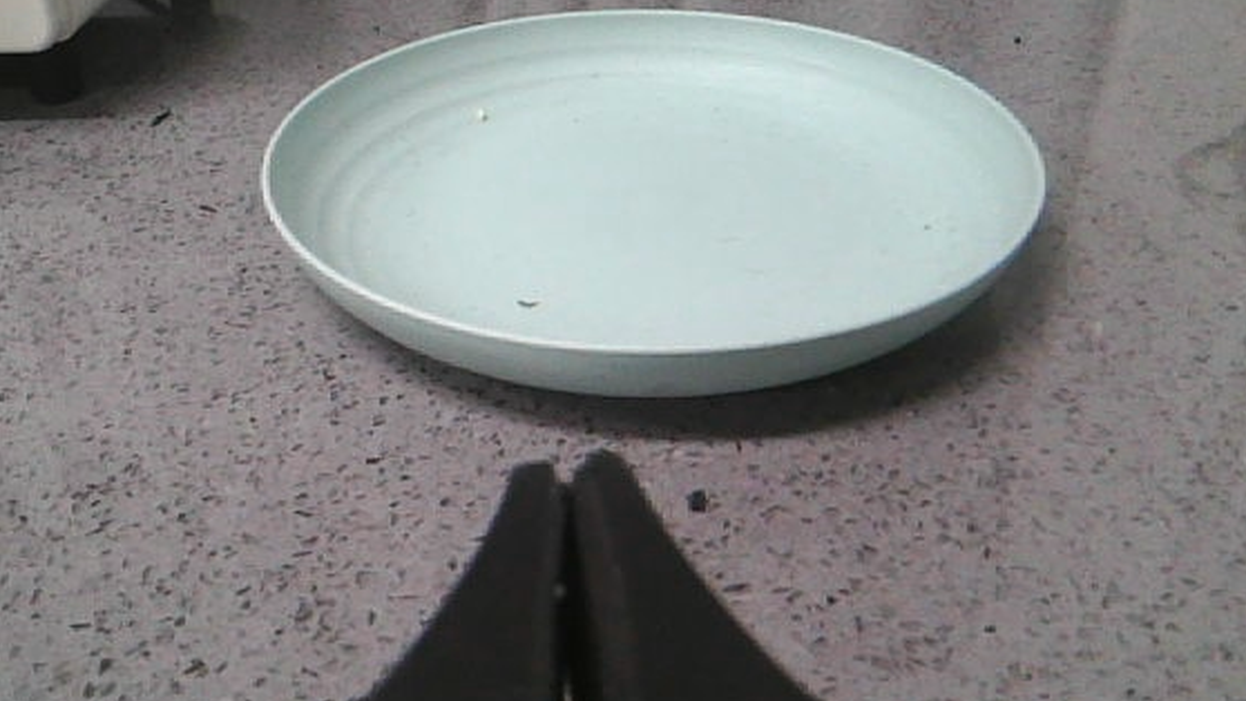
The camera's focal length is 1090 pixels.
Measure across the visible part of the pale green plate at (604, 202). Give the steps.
Actual size: about 18.4 cm
Edge pixels: (266, 203), (1041, 203)
Apparent size = 1041 - 266 = 775 px
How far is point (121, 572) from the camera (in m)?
0.20
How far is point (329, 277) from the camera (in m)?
0.23
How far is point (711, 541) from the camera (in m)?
0.20
